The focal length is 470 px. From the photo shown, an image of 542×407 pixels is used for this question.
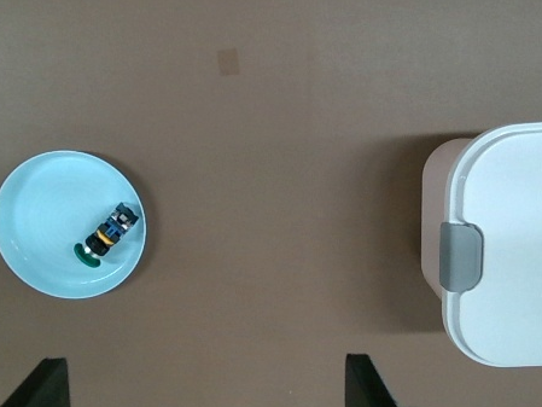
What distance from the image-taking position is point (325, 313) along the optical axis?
2.028 ft

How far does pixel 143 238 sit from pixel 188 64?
21.6 centimetres

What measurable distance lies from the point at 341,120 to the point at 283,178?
0.099 meters

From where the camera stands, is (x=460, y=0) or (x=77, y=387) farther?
(x=77, y=387)

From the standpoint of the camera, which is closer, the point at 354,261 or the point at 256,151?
the point at 256,151

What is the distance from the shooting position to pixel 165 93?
0.545 metres

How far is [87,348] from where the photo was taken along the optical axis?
0.605 meters

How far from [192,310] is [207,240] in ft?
0.315

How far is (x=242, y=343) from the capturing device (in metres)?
0.619

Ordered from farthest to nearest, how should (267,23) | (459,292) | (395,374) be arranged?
(395,374)
(267,23)
(459,292)

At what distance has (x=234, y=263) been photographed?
0.596 metres

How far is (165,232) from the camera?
1.905ft

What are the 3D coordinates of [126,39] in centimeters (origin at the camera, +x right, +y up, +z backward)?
(-17.0, 19.2, -52.9)

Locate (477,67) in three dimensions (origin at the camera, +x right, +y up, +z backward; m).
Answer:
(0.245, 0.163, -0.566)

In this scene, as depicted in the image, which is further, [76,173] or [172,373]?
[172,373]

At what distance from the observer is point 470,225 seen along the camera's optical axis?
1.471 feet

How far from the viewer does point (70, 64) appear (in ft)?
1.739

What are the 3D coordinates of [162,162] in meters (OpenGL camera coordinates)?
(-0.133, 0.050, -0.562)

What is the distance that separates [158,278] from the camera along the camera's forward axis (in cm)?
59.2

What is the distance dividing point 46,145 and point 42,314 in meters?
0.220

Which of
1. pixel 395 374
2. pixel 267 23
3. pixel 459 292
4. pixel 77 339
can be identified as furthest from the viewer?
pixel 395 374

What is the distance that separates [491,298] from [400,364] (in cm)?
21.9

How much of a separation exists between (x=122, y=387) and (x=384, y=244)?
0.393 m
